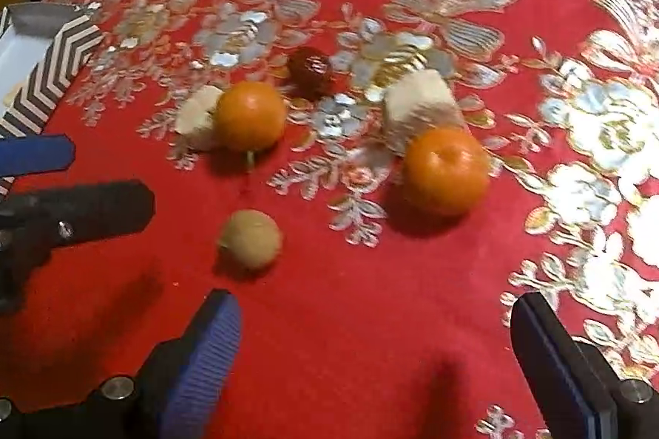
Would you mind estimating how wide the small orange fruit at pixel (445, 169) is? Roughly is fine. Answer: ~3 centimetres
